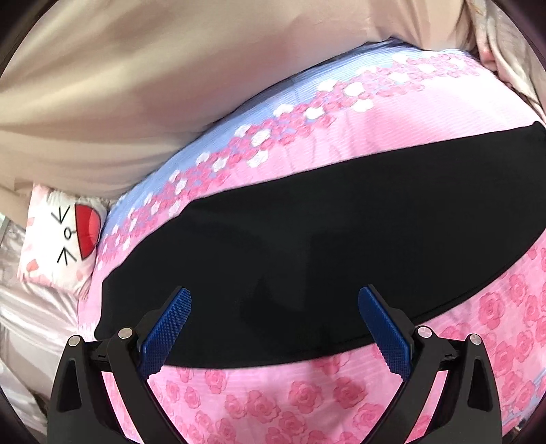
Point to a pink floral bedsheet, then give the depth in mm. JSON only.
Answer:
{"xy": [307, 400], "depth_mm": 145}

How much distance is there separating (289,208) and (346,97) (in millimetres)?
232

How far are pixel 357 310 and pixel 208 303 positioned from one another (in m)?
0.170

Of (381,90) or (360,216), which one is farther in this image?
(381,90)

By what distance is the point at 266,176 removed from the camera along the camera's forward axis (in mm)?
299

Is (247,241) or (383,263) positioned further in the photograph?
(247,241)

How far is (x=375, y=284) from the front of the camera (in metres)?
0.167

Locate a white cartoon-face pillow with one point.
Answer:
(61, 239)

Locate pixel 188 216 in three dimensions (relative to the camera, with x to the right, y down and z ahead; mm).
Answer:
(-136, -20, 315)

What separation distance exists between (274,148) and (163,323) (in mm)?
298

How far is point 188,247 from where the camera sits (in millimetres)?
292

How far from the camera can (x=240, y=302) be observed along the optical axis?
21.9 cm

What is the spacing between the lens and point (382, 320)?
8.0cm

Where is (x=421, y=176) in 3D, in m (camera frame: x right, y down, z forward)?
(0.161, -0.057, 0.184)

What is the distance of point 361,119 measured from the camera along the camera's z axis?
0.853 ft

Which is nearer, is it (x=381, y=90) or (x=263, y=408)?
(x=263, y=408)

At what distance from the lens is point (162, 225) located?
1.122 feet

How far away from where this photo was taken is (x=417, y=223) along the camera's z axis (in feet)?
0.554

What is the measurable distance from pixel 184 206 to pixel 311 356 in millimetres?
328
